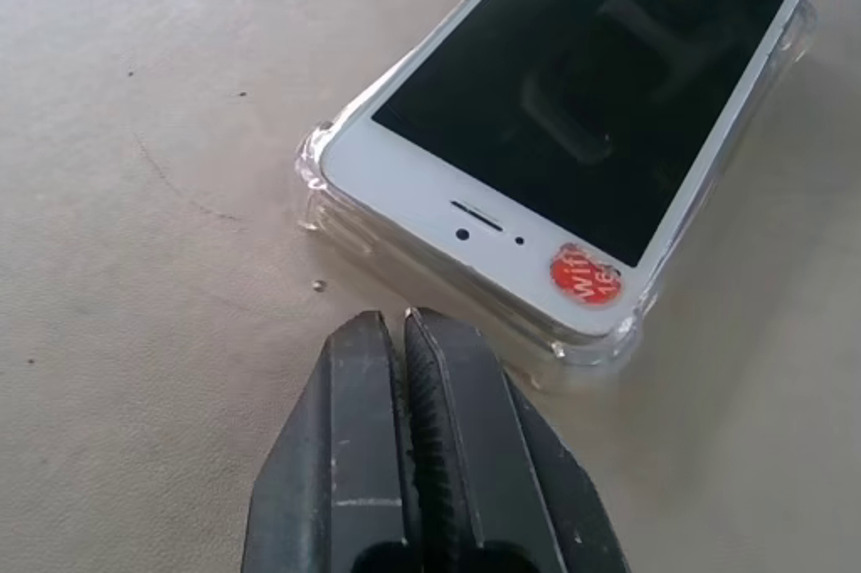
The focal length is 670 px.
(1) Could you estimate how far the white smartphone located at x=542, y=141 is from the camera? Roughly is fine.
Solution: 4 inches
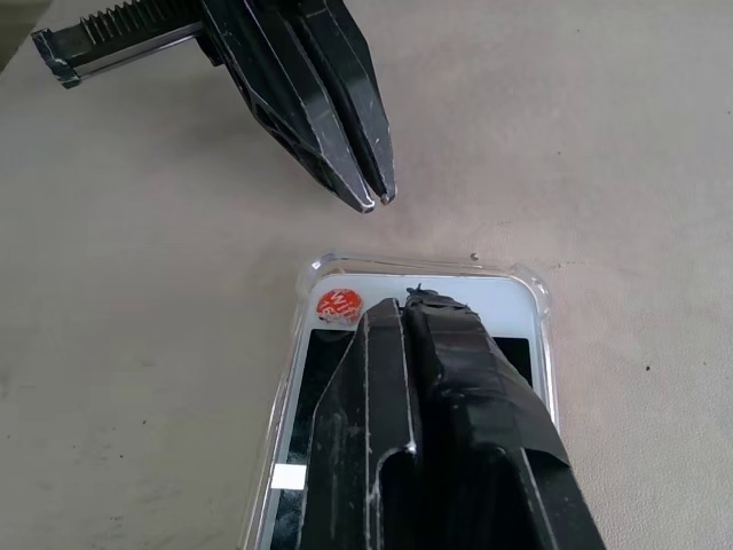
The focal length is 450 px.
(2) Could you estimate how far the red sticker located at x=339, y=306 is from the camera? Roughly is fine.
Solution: 4 inches
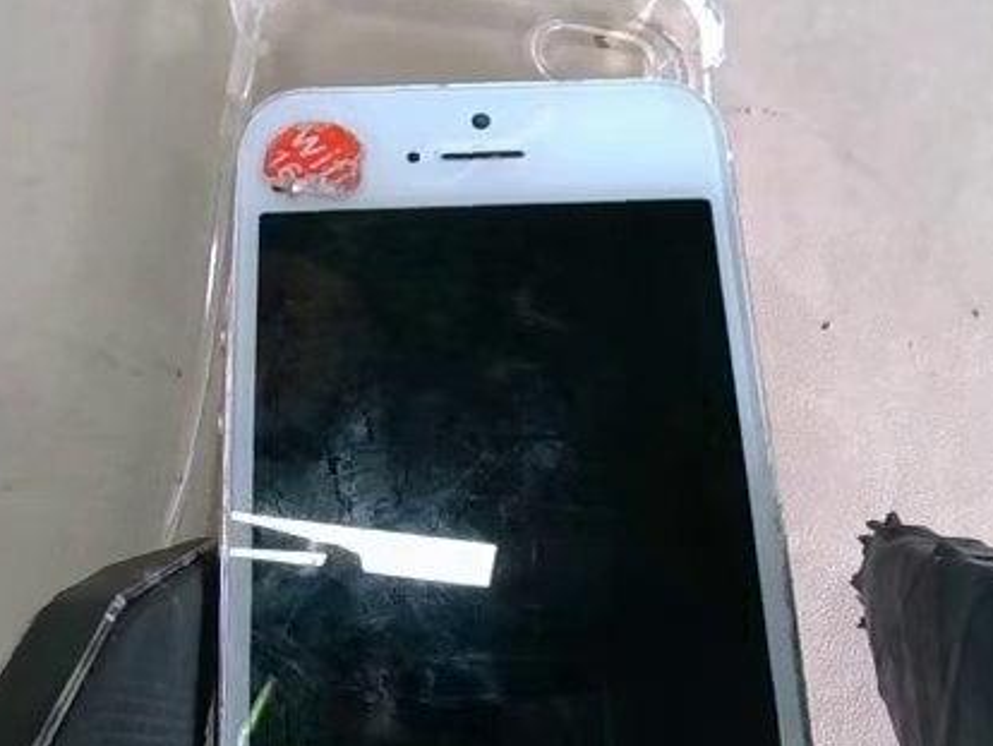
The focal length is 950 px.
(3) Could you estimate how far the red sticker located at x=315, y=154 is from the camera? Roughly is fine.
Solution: 4 inches
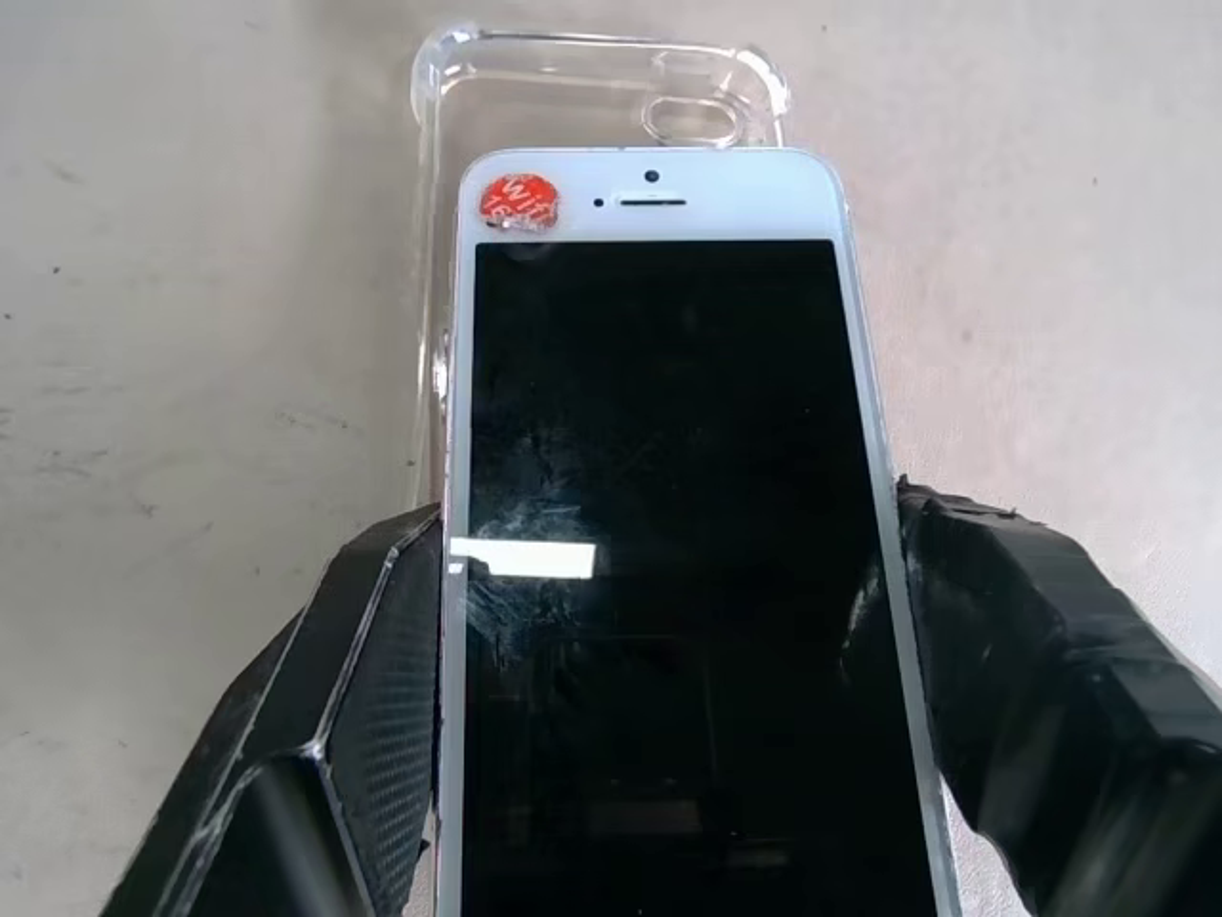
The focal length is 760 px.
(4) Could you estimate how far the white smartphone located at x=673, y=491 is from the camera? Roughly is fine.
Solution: 4 inches
